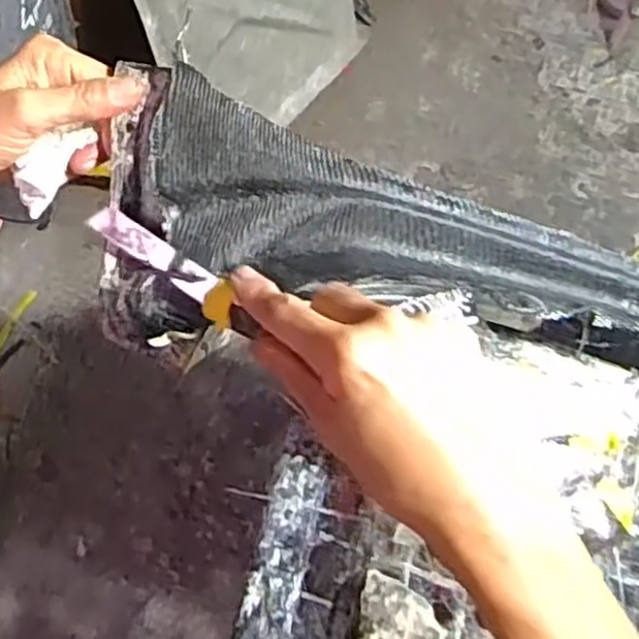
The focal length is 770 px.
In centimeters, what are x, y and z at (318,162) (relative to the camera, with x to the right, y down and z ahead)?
(-0.2, -12.9, 61.5)

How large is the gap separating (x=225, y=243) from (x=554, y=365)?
0.372 meters

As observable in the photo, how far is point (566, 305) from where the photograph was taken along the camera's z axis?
69.0cm

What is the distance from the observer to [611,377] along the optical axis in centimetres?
73.0

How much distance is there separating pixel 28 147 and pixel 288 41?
4.859 ft

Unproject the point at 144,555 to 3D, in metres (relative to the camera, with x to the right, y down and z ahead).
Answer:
(-0.335, 0.432, 1.504)

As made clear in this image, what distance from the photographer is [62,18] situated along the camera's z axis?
4.920ft

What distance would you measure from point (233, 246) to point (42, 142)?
0.458 ft

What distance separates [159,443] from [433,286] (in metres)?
1.199

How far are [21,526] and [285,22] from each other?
3.980 feet

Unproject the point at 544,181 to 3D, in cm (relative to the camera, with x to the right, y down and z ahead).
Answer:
(55.5, -35.6, 195.8)

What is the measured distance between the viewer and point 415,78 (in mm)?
2067

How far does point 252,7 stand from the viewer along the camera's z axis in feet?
5.243

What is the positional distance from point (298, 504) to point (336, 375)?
465mm

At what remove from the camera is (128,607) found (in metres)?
1.481

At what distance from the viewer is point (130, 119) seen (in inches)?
15.09

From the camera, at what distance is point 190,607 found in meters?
1.518

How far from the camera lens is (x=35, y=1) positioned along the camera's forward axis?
1.379 m
